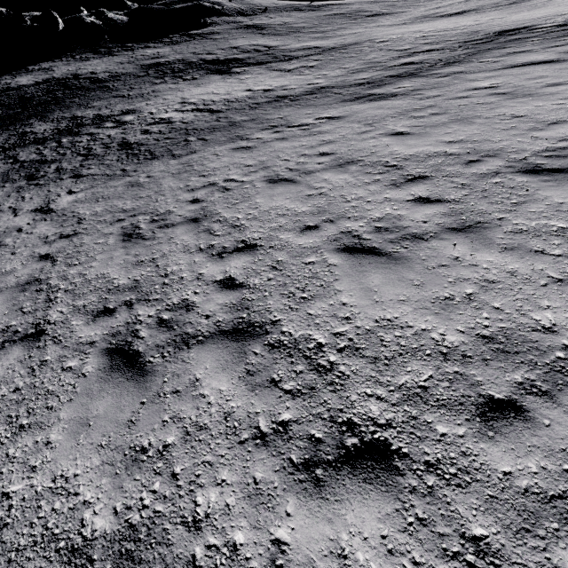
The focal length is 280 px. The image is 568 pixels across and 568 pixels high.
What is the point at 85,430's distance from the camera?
346 centimetres

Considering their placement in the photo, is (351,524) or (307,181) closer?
(351,524)

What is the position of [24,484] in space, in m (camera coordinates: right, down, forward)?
(-2.87, 2.21, 3.14)

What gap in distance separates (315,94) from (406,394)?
1672cm

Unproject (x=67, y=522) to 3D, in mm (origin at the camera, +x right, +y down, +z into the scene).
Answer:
(-2119, 2327, 2773)

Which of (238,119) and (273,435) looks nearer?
(273,435)

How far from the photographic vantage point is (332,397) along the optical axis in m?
3.12

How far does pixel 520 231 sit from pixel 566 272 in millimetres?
1008

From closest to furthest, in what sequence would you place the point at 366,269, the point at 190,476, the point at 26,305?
the point at 190,476 → the point at 366,269 → the point at 26,305

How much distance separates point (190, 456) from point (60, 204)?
37.2 ft

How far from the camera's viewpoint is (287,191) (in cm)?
724

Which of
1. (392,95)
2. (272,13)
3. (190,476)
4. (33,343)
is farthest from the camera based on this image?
(272,13)

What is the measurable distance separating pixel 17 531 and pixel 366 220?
6.24 meters

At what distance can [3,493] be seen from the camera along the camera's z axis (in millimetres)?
3119

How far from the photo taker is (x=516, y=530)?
2098mm

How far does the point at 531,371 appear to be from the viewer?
288cm

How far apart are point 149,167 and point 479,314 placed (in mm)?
12365

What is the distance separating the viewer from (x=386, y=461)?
2574 mm

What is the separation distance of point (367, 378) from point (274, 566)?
71.4 inches

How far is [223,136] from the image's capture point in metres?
12.7

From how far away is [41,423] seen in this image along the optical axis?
3676mm

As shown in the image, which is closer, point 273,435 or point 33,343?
point 273,435

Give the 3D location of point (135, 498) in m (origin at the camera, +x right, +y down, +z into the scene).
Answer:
(-1.47, 2.11, 2.80)
